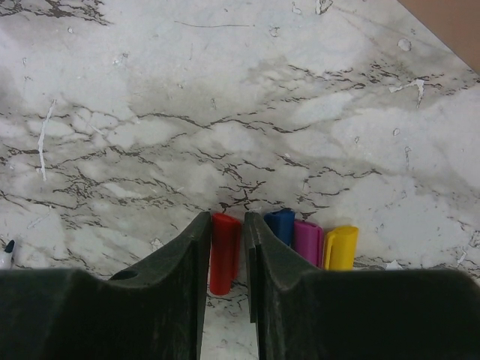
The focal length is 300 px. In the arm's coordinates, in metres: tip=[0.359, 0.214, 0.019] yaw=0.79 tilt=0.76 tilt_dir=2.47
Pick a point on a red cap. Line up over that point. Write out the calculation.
Red cap: at (223, 251)
Going straight down, the gripper lands at: (227, 217)
Gap right in the image ≈ -0.001 m
Gap up in the image ≈ -0.017 m
Image right, in the arm's axes = (cos(yaw), sin(yaw)) = (cos(0.79), sin(0.79)) = (0.704, 0.710)
Image up, in the arm's axes = (-sin(yaw), cos(yaw)) = (-0.710, 0.704)
Move = gap right * image right + gap up * image up = -0.001 * (0.704, 0.710) + (-0.017) * (-0.710, 0.704) = (0.011, -0.013) m
Goal = tip + move = (0.359, 0.214) + (0.011, -0.013) = (0.370, 0.201) m
Distance to move = sqrt(0.011^2 + (-0.013)^2) = 0.017 m
Lined up before moving (within 0.02 m)? 0.017 < 0.02, so yes
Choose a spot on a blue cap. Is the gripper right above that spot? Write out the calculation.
Blue cap: at (281, 225)
Going straight down, the gripper lands at: (227, 217)
Gap right in the image ≈ 0.026 m
Gap up in the image ≈ -0.002 m
Image right, in the arm's axes = (cos(yaw), sin(yaw)) = (cos(0.79), sin(0.79)) = (0.704, 0.710)
Image up, in the arm's axes = (-sin(yaw), cos(yaw)) = (-0.710, 0.704)
Move = gap right * image right + gap up * image up = 0.026 * (0.704, 0.710) + (-0.002) * (-0.710, 0.704) = (0.020, 0.017) m
Goal = tip + move = (0.359, 0.214) + (0.020, 0.017) = (0.379, 0.231) m
Distance to move = sqrt(0.020^2 + 0.017^2) = 0.026 m
Lined up (within 0.02 m)? 0.026 >= 0.02, so no
